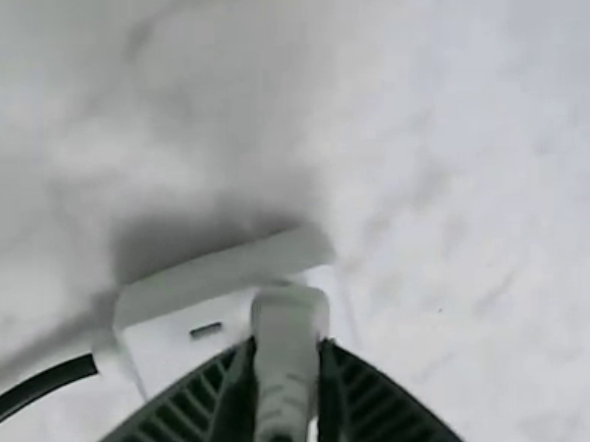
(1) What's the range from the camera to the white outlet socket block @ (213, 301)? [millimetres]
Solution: 151 mm.
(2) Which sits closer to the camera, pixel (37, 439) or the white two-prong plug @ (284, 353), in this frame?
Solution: The white two-prong plug @ (284, 353).
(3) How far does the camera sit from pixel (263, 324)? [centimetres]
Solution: 13.0 cm.
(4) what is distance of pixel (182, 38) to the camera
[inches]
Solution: 5.8 in.
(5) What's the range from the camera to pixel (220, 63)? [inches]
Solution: 5.9 in.
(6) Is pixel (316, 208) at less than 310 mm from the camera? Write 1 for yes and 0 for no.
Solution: 1
